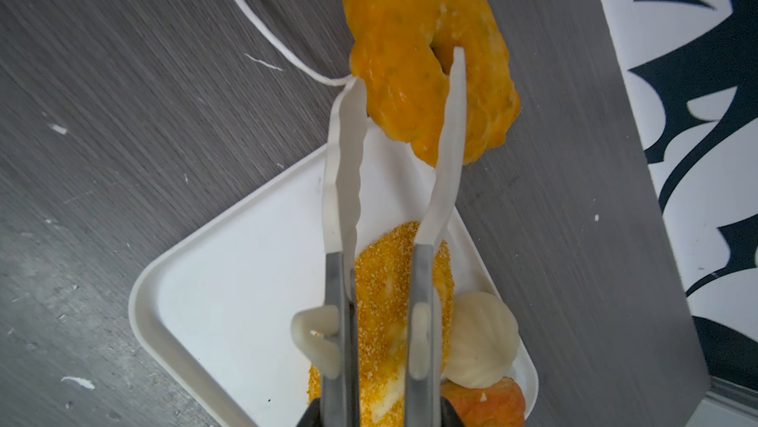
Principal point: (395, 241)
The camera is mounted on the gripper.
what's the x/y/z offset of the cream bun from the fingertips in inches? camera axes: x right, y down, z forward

(3.1, 0.7, 5.1)

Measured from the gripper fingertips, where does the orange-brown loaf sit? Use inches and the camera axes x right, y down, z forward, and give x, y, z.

(3.6, 3.4, 6.0)

